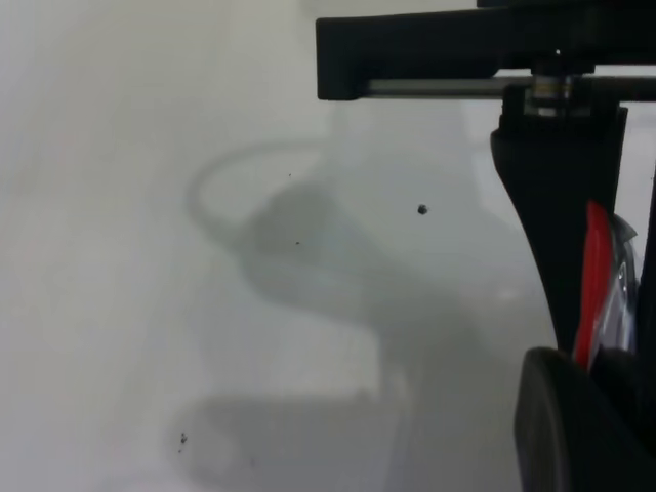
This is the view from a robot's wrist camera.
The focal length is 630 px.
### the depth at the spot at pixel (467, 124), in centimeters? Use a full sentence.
In this image, the depth of the spot at pixel (467, 124) is roughly 29.7 centimetres.

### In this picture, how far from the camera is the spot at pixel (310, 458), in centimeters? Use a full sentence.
The spot at pixel (310, 458) lies at roughly 24.9 centimetres from the camera.

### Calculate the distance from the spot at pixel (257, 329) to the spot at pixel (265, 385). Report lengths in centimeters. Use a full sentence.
The distance of the spot at pixel (257, 329) from the spot at pixel (265, 385) is about 2.3 centimetres.

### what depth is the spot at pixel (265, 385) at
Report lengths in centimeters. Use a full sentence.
From the lens, the spot at pixel (265, 385) is about 25.5 centimetres away.

